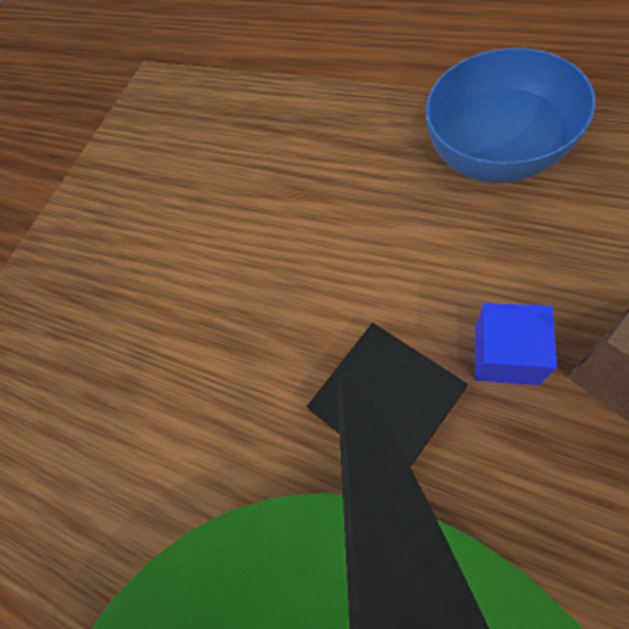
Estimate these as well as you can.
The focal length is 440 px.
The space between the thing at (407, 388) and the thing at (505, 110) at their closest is 108 mm.
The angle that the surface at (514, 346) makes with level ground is 0°.
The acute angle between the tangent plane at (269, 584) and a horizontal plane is 19°.
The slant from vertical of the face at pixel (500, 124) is 90°.
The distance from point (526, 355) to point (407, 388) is 57 mm.
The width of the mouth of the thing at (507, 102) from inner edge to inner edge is 89 mm.
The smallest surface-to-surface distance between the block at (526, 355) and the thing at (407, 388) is 6 mm.
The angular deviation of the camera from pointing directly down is 26°.
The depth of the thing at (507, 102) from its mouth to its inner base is 23 mm.
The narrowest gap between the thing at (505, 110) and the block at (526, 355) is 87 mm.
